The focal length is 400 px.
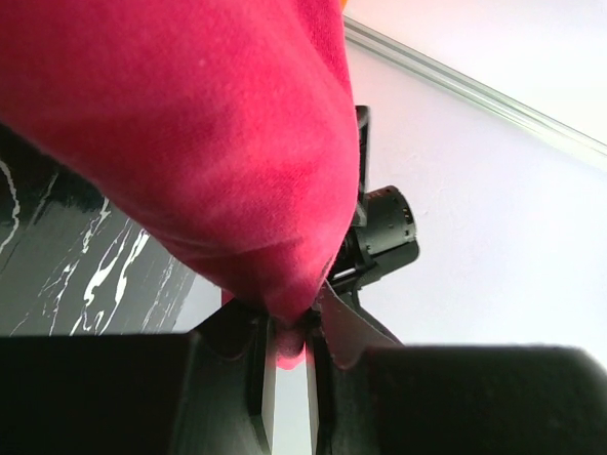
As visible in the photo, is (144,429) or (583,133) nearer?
(144,429)

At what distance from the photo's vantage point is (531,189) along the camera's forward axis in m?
0.764

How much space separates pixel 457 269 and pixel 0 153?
737mm

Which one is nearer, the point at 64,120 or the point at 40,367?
the point at 40,367

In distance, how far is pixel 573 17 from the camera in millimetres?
579

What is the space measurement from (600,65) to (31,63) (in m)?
0.798

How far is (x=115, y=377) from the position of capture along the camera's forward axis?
0.032 m

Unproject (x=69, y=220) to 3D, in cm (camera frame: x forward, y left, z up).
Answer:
(12.6, 7.5, 0.2)

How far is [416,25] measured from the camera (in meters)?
0.673

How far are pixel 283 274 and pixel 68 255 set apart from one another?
86 mm

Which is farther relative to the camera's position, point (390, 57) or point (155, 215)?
point (390, 57)

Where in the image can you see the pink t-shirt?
(172, 117)

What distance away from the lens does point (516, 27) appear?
0.616m

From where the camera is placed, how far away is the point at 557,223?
76.6cm

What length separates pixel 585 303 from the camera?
759 millimetres

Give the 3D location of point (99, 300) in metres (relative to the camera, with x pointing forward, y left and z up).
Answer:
(0.191, 0.099, -0.035)

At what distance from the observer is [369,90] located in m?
0.729
